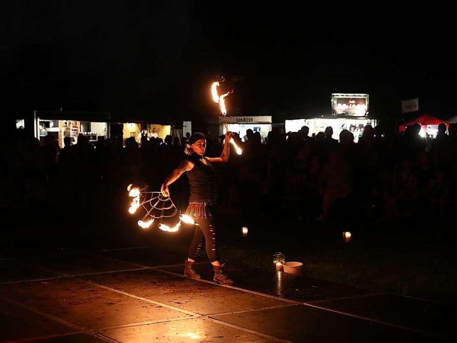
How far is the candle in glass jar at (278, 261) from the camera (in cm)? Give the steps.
Edge pixels: (279, 251), (279, 271)
Actual size ~ 27.5 cm
Size in pixels = 271 - 251 = 20 px
Focal length ~ 700 px
Depth = focal length * actual size / size in pixels = 700 * 27.5 / 20 = 962.5 cm
